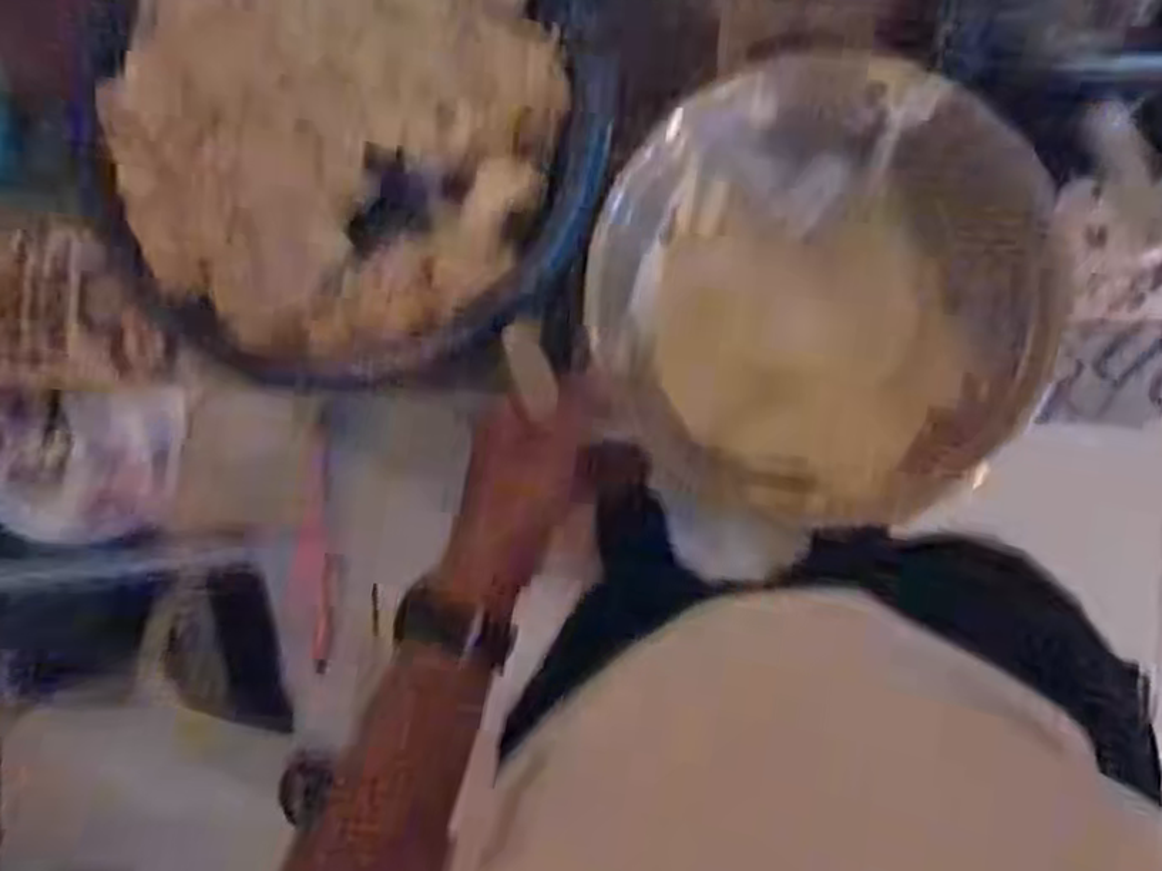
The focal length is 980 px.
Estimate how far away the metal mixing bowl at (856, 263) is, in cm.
58.7
